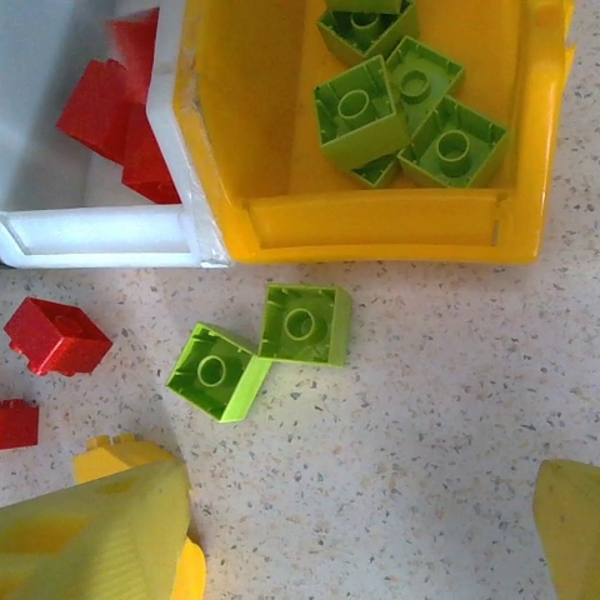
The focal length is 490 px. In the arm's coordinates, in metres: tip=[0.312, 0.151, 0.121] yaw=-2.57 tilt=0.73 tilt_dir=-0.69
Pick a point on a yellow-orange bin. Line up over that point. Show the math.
Yellow-orange bin: at (378, 231)
Going straight down, the gripper lands at: (430, 450)
Error right in the picture ≈ -0.011 m
Error up in the picture ≈ 0.079 m
Picture right, in the arm's axes = (cos(yaw), sin(yaw)) = (cos(-2.57), sin(-2.57)) = (-0.841, -0.541)
Picture up, in the arm's axes = (-sin(yaw), cos(yaw)) = (0.541, -0.841)
Move = error right × picture right + error up × picture up = -0.011 × (-0.841, -0.541) + 0.079 × (0.541, -0.841) = (0.052, -0.060) m
Goal = tip + move = (0.312, 0.151) + (0.052, -0.060) = (0.364, 0.091) m
Length of the move = √(0.052² + (-0.060)²) = 0.079 m
Lined up already (within 0.02 m)? 0.079 ≥ 0.02, so no
